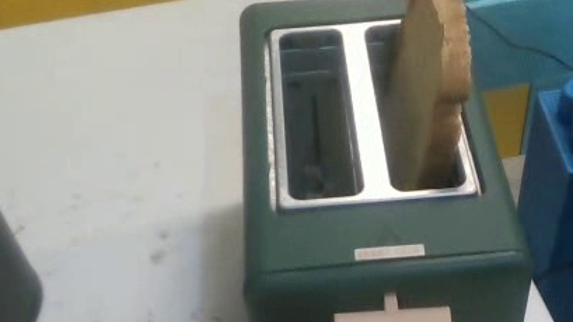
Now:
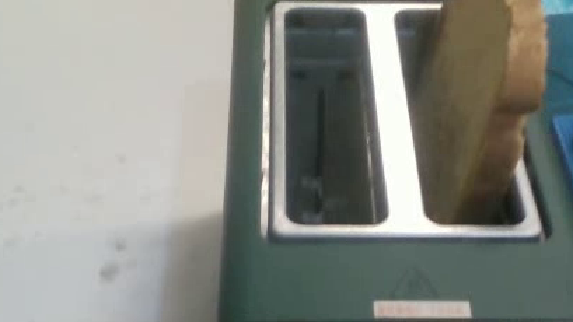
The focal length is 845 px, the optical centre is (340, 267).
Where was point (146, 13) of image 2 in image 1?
[165, 37]
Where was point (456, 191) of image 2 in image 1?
[416, 165]
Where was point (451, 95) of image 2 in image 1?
[410, 92]
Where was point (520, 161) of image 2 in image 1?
[461, 138]
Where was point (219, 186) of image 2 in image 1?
[239, 180]
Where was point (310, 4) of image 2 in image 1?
[298, 29]
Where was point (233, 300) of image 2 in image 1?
[254, 256]
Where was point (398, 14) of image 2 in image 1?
[367, 30]
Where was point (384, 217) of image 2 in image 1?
[361, 189]
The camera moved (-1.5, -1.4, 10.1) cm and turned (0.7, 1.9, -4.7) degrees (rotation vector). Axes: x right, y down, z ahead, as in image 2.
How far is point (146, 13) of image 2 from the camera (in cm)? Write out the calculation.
In image 1: (165, 37)
Lens distortion: small
Without the rotation = (165, 37) rotated by (-0.7, -1.9, 4.7) degrees = (155, 32)
Shift in y = 32 - 13 = 19 px
Pixels from centre = 32 - 267 = -235 px
Depth = (focal length × move down - pixels from centre × move ahead) / shift = (845 × (-1.4) - (-235) × 10.1) / 19 = (-1183 - (-2373.5)) / 19 = 1190.5 / 19 = 62.7 cm
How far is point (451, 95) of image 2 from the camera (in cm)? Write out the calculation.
In image 1: (410, 92)
Lens distortion: small
Without the rotation = (410, 92) rotated by (-0.7, -1.9, 4.7) degrees = (395, 108)
Shift in x = 395 - 451 = -56 px
Pixels from centre = 395 - 340 = 55 px
Depth = (focal length × move right - pixels from centre × move ahead) / shift = (845 × (-1.5) - 55 × 10.1) / (-56) = (-1267.5 - 555.5) / (-56) = -1823 / (-56) = 32.6 cm
